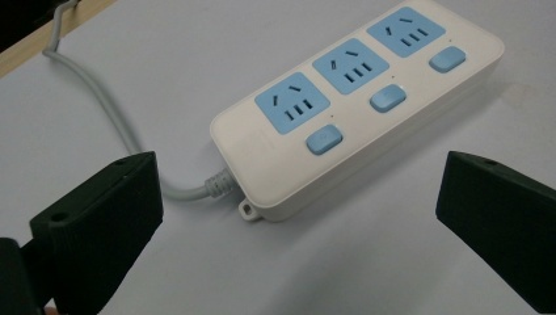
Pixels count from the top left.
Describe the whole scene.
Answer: A white power strip with three blue socket panels and three blue switches lies on a pale, plain surface. Its grey cable curves away toward the upper left, where a wooden-looking edge is visible. Two dark gripper fingers reach in from the left and right sides.
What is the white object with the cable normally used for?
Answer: It is used to supply mains electricity to several plugged-in devices at once.
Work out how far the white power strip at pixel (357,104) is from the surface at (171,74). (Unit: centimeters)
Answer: ~16.5 cm
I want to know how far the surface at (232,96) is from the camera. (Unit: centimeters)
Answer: ~21.7 cm
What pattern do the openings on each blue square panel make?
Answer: Two slanted slots above three parallel slots
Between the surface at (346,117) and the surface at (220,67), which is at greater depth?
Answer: The surface at (220,67)
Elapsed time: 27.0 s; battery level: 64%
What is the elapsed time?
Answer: 27.0 s
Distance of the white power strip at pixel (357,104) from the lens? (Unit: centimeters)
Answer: ~15.6 cm
